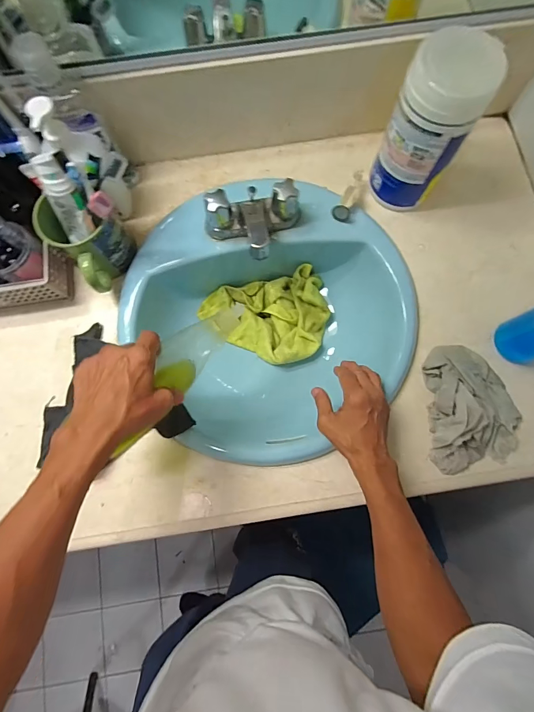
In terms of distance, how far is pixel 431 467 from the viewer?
0.52 metres

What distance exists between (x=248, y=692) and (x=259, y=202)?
0.57m

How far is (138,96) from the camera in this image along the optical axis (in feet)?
1.69

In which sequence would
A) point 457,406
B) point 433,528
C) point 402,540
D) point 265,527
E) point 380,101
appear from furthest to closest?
point 433,528 > point 265,527 > point 380,101 > point 457,406 > point 402,540

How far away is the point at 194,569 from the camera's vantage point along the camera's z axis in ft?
4.07

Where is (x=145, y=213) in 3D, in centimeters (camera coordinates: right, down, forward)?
(-21.0, -24.6, 61.0)

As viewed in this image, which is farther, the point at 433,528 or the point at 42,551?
the point at 433,528

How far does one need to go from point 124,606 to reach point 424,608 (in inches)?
49.43

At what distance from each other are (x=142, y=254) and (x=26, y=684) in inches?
58.59

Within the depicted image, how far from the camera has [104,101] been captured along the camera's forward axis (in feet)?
1.63

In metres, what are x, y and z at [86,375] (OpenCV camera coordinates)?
(-0.181, 0.020, 0.355)

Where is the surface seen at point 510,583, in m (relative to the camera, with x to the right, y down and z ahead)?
(0.589, 0.551, 0.858)

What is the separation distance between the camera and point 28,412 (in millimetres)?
539

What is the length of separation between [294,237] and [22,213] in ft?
1.34

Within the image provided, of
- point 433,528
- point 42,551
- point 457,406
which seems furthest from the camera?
point 433,528

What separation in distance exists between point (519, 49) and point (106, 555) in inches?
65.46

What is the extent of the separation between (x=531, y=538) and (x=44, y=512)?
0.93 m

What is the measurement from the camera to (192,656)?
46.9cm

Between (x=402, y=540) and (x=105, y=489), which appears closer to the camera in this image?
(x=402, y=540)

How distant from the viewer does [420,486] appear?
51.5 centimetres

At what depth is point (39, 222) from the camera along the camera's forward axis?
1.625 feet

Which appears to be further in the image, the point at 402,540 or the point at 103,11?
the point at 103,11

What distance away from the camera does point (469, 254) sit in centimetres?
58.0
